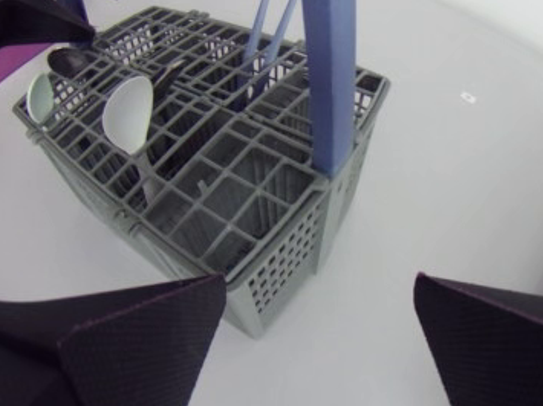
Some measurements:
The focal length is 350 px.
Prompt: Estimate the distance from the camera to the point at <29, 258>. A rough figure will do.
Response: Around 262 millimeters.

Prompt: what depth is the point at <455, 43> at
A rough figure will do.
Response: Around 425 millimeters.

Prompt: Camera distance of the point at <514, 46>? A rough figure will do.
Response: Around 433 millimeters.

